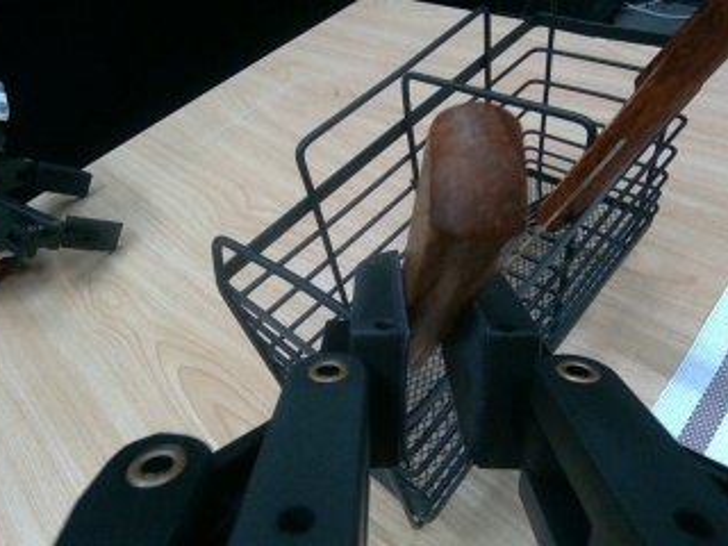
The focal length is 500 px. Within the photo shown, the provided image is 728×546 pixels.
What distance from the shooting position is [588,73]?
1.409 ft

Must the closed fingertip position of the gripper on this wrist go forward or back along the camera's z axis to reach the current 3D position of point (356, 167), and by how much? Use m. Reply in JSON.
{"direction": "forward", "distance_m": 0.078}

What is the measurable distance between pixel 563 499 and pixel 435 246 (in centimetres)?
4.0

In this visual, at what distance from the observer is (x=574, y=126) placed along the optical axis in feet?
1.269

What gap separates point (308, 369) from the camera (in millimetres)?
72

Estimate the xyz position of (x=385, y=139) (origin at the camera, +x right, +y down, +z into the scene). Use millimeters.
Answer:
(9, -53, 198)

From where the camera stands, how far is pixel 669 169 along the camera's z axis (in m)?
0.334

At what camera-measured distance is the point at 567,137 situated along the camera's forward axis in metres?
0.379

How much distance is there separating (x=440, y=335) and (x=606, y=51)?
46.4cm

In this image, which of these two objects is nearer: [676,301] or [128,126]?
[676,301]

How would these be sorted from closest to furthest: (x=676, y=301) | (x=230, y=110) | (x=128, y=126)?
(x=676, y=301), (x=230, y=110), (x=128, y=126)

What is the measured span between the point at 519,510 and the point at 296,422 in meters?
0.193

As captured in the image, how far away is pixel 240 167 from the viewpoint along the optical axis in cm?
43.5

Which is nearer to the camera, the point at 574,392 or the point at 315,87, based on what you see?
the point at 574,392

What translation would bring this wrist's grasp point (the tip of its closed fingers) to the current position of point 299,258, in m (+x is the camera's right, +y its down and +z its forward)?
(-0.056, -0.017, 0.236)

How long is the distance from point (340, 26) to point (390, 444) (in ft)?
1.989

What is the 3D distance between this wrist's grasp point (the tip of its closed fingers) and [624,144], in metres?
0.073

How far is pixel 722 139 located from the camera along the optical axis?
1.129ft

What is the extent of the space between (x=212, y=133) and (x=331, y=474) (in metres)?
0.479

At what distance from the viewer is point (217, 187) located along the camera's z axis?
42.2 cm

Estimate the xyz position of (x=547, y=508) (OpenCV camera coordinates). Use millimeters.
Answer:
(26, 33, 68)

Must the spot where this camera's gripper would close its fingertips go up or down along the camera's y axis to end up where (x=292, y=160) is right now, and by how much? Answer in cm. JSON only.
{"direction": "up", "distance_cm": 10.3}

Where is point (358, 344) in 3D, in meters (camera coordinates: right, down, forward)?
(-0.001, 0.011, 0.076)

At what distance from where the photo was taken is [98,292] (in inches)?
14.32

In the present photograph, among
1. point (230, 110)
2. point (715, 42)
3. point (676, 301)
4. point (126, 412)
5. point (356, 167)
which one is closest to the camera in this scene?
point (715, 42)

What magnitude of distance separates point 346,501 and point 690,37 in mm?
120
